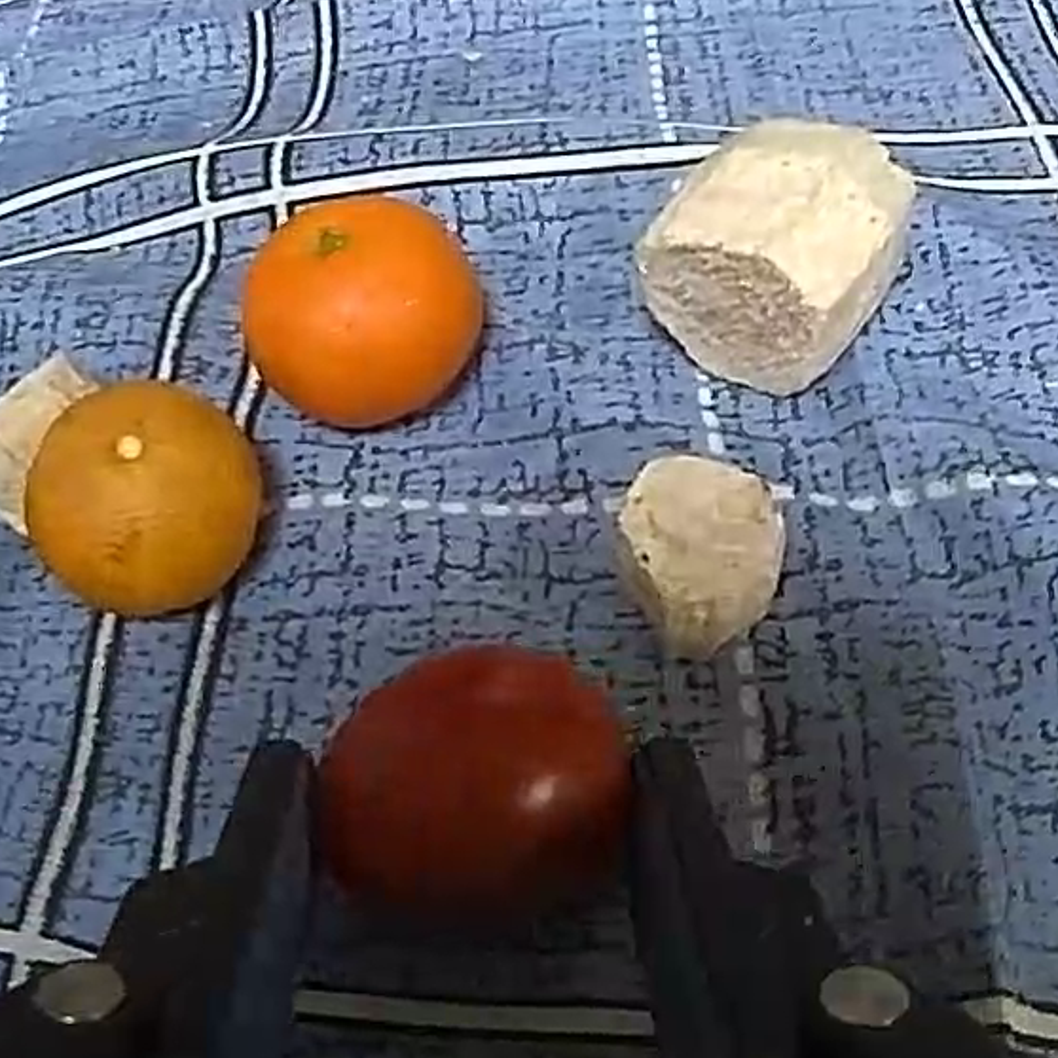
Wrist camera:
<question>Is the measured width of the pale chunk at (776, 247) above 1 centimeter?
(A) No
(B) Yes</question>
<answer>(B) Yes</answer>
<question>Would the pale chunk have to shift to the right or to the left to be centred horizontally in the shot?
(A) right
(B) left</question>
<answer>(B) left</answer>
